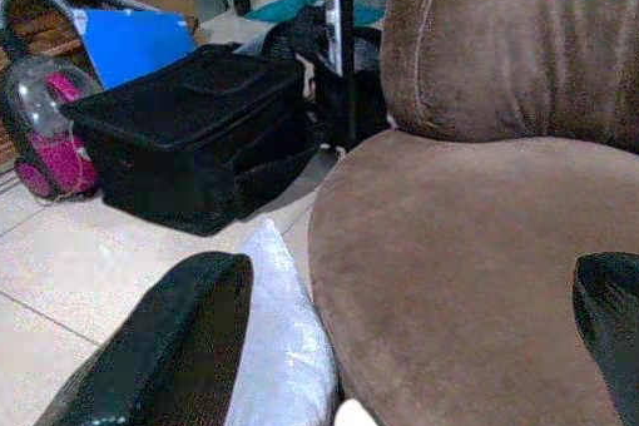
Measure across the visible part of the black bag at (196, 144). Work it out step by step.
Actual size ≈ 49.6 cm
Opposite edges: (101, 185), (302, 100)
Size in the image = √((302 − 101)² + (185 − 100)²) = 218 px
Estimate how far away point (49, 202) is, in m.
1.224
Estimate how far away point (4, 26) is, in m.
1.071
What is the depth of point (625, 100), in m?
0.662
